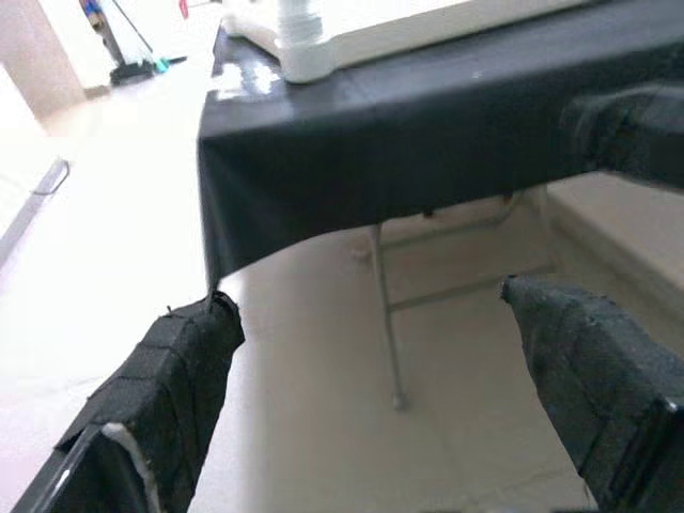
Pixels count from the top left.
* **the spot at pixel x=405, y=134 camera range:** 32.7 centimetres
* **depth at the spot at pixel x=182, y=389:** 7.2 centimetres
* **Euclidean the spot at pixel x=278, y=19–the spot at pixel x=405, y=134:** 15.6 centimetres
